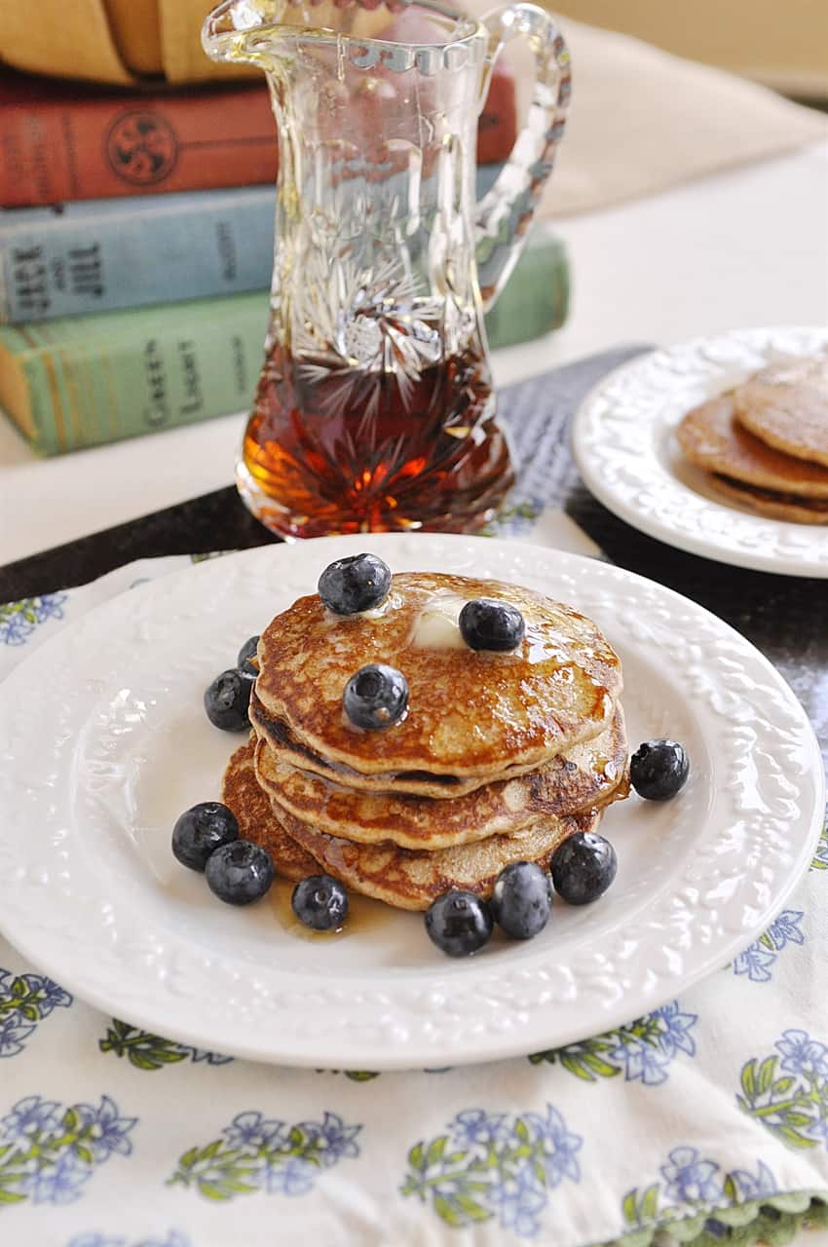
distance from camera to the stack of pancakes seen at (440, 756)? About 43 centimeters.
How far does the camera sit from the blueberry seen at (355, 584)? About 46 centimeters.
Tell me the distance between the camera and the maple syrup. About 57 centimeters.
how wide would u say the blueberry seen at (355, 584) is About 2 centimeters.
